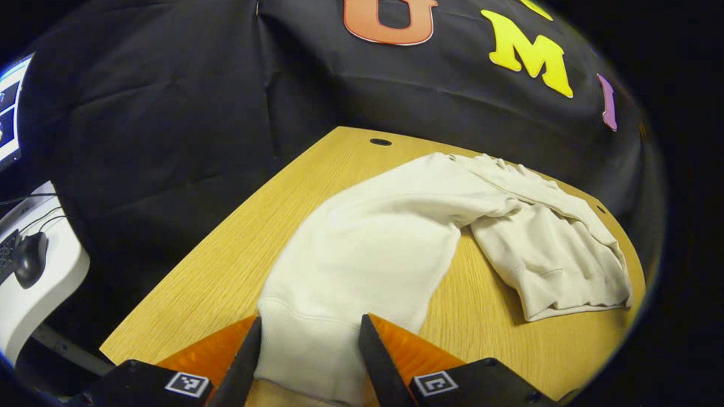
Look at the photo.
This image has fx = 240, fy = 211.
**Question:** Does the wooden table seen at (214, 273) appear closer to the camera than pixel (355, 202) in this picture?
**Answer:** Yes

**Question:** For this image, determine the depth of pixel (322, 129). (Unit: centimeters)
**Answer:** ~69.9 centimeters

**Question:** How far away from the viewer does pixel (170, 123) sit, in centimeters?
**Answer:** ~41.0 centimeters

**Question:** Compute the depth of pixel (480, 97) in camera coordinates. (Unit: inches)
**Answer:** ~22.7 inches

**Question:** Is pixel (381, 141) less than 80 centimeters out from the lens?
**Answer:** Yes

